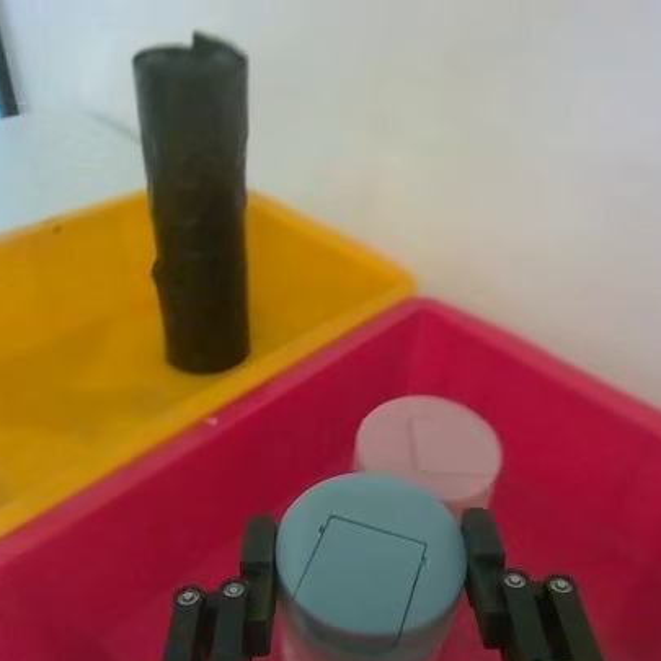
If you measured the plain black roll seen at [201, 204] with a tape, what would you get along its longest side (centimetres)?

That's around 16.2 centimetres.

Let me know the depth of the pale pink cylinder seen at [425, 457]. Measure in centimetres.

21.5 centimetres, roughly.

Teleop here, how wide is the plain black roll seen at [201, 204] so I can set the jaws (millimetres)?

Roughly 44 millimetres.

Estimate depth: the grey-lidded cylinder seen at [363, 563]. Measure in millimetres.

The grey-lidded cylinder seen at [363, 563] sits about 156 millimetres away.

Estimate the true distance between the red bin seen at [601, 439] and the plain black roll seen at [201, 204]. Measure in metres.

Estimated: 0.203 metres.

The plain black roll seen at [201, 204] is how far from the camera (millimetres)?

291 millimetres.

